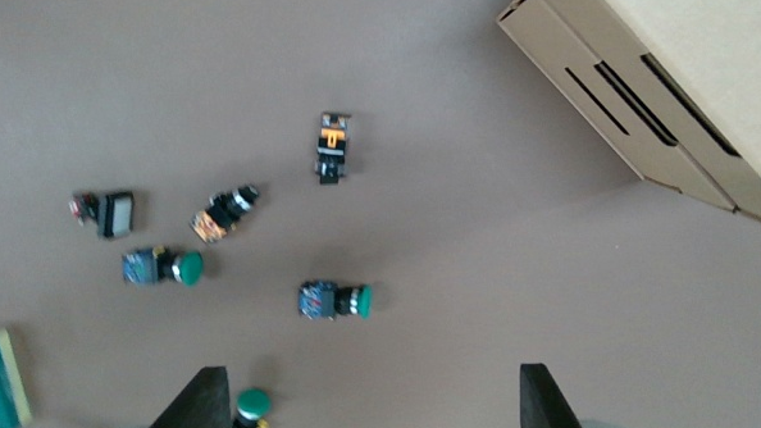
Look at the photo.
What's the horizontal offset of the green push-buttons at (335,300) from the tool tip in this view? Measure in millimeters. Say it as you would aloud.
Sixty-eight millimetres to the left.
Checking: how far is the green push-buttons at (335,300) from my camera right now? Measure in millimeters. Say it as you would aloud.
Five hundred fifty-eight millimetres.
